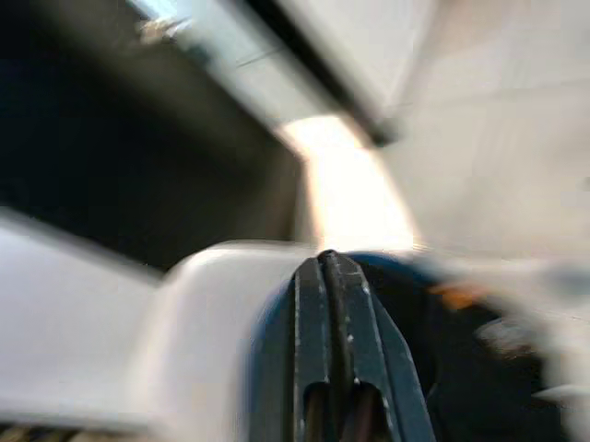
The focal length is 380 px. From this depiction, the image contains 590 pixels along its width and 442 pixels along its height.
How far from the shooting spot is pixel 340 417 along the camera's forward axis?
0.213 feet

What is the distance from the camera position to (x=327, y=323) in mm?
79

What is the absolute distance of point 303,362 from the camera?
70 millimetres

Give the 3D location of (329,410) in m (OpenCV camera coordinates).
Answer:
(0.006, 0.034, 0.065)

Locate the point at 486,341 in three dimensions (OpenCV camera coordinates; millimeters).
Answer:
(160, 104, 316)

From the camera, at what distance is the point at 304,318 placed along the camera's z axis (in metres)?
0.08

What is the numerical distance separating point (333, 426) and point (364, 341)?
0.02m

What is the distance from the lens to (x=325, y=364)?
7.0 centimetres

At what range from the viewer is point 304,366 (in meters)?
0.07

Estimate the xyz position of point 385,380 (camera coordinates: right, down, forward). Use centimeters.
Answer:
(1.6, 3.0, 6.8)

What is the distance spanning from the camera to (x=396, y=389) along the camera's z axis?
0.07 m

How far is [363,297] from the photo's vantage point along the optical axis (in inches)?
3.31

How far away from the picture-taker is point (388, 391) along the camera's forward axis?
67 mm

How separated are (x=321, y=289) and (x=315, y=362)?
0.067 feet
